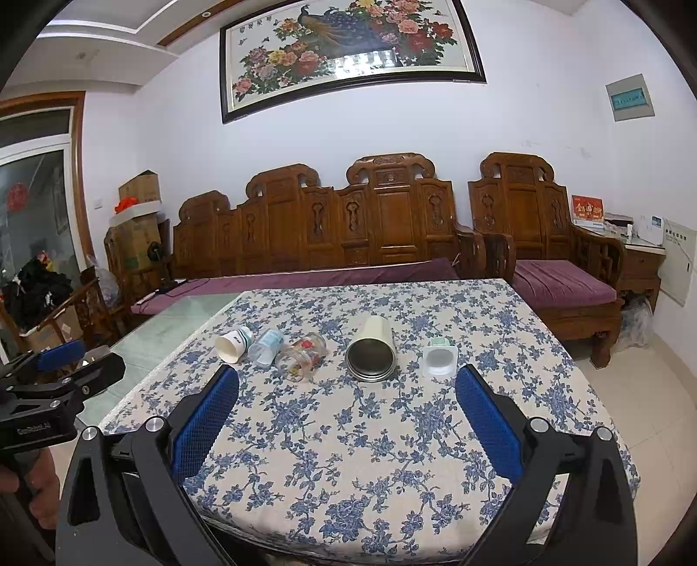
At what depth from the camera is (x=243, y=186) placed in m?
1.688

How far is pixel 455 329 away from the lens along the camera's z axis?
0.595 metres

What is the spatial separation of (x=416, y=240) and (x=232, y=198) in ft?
4.307

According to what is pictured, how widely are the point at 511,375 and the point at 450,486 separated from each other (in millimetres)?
254

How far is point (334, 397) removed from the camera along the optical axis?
17.56 inches

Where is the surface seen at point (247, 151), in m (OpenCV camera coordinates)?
(-0.696, -0.993, 1.592)

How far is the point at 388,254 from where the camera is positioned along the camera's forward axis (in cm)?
152.4

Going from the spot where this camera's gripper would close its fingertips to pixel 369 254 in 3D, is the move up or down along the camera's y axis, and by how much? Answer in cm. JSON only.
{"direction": "up", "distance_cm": 26.3}

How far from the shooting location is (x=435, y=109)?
1.274 meters

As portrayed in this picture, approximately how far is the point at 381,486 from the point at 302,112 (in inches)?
73.41

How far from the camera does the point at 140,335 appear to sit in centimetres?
76.6

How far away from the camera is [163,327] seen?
0.819 meters

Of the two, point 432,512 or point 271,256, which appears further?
point 271,256

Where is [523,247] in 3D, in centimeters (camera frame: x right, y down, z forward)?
(104.4, -26.9, 132.4)

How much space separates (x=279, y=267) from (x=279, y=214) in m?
0.341

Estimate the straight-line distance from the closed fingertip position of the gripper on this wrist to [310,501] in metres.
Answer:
0.260

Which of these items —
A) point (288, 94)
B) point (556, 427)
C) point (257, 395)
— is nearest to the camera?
point (556, 427)

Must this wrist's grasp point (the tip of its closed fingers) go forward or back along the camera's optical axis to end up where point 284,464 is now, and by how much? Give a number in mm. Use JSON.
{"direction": "forward", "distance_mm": 188}

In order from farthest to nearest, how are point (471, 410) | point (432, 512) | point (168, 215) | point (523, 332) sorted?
point (168, 215) → point (523, 332) → point (432, 512) → point (471, 410)

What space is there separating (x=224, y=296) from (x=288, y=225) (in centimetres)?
78.1

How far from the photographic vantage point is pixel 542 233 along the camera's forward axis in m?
1.275

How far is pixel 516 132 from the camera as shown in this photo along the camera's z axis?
118.9cm

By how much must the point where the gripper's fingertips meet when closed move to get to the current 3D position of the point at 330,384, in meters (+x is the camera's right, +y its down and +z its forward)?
(-0.032, 0.133, 0.348)

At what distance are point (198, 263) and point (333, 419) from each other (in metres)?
1.897

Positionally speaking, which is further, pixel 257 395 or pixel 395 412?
pixel 257 395

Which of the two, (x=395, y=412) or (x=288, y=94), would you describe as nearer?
(x=395, y=412)

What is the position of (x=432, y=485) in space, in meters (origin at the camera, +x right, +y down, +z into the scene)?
(0.106, 0.239, 0.258)
